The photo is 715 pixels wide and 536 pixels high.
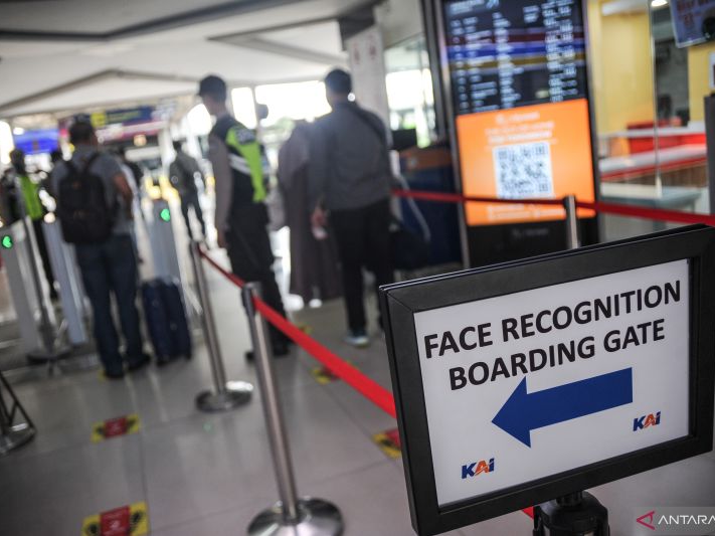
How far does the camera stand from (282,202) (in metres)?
5.18

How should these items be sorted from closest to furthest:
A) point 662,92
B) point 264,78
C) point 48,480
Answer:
point 48,480
point 662,92
point 264,78

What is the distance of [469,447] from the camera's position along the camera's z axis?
1.09 meters

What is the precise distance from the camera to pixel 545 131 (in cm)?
505

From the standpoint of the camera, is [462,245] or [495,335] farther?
[462,245]

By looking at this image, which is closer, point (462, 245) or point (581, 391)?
point (581, 391)

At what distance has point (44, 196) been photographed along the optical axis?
563 inches

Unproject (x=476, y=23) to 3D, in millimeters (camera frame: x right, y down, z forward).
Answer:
(904, -1863, 4957)

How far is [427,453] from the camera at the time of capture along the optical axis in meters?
1.05

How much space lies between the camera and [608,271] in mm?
1107

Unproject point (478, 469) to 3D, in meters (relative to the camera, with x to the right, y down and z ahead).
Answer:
(0.20, 0.34, 1.10)

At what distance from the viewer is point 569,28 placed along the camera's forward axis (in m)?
4.89

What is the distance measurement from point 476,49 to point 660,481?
363 cm

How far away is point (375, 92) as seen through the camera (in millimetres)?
6453

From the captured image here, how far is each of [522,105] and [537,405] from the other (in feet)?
14.2

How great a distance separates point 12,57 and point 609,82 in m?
6.01

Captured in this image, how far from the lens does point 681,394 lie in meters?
1.19

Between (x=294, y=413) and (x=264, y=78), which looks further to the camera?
(x=264, y=78)

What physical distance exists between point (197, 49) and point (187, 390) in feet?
18.4

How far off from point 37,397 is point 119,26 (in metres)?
3.70

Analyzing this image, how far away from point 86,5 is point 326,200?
2564 millimetres

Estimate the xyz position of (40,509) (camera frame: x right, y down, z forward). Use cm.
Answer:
(-138, 105, 280)

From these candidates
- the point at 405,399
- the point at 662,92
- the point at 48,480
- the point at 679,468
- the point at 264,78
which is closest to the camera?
the point at 405,399
